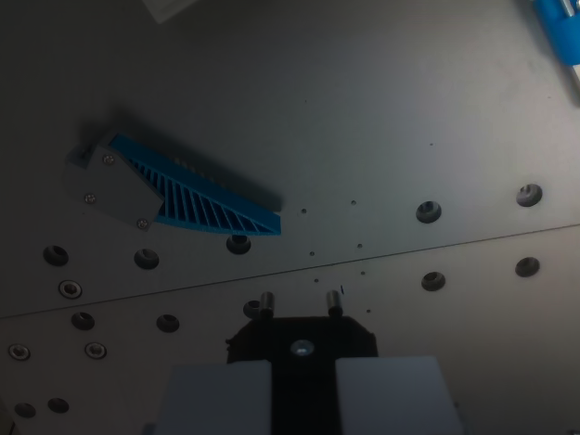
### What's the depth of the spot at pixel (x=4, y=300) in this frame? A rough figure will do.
44 cm

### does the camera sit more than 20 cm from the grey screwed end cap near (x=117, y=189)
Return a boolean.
True

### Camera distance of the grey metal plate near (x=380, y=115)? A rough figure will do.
38 cm

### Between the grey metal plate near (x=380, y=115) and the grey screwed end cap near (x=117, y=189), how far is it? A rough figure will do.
18 cm

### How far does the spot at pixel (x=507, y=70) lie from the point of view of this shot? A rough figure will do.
37 cm

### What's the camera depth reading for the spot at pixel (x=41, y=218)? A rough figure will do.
41 cm

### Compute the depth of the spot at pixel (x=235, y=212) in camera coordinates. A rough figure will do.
37 cm

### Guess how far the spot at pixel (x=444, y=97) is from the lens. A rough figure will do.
37 cm

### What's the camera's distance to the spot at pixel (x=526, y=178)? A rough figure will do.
40 cm

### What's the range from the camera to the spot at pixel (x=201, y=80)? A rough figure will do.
36 cm

